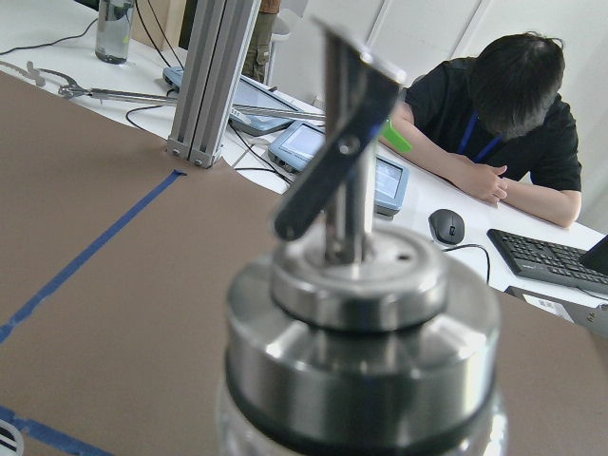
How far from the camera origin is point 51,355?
0.33 metres

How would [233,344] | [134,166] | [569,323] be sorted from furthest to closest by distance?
[569,323] > [134,166] > [233,344]

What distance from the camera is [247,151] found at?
0.89 m

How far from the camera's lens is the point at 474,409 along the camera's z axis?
0.497ft

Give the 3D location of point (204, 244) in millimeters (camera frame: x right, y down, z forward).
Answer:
(-111, 20, 484)

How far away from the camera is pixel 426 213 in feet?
3.17

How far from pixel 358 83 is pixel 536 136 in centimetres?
124.4

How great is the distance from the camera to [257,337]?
0.14m

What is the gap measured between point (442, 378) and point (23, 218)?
427 millimetres

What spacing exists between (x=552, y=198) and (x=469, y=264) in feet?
1.52

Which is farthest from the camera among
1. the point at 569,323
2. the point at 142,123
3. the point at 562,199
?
the point at 562,199

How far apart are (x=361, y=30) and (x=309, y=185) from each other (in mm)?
2332

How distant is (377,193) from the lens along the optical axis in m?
0.90

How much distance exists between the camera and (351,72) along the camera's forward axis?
13.8cm

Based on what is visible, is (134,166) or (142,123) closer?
(134,166)

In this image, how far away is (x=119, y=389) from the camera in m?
0.33

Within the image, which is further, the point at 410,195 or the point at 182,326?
the point at 410,195

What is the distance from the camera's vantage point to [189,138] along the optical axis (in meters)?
0.57

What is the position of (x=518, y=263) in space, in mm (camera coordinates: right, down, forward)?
(436, 76, 898)

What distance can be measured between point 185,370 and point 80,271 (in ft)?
0.45

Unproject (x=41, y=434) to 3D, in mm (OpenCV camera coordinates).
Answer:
(-172, 136, 285)

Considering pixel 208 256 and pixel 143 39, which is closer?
pixel 208 256

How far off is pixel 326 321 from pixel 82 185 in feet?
1.44
